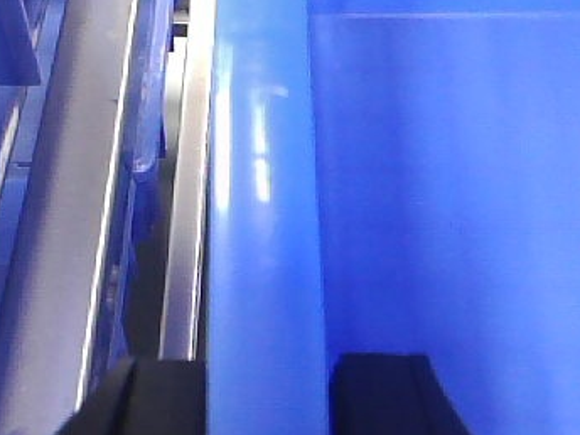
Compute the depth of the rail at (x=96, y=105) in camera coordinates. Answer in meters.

Roughly 0.36 meters from the viewpoint.

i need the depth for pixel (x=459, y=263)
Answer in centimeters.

Pixel (x=459, y=263) sits about 28 centimeters away.

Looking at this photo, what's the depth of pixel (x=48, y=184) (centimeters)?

Around 34 centimeters.

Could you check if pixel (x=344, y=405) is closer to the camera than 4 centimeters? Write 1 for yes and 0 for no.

0

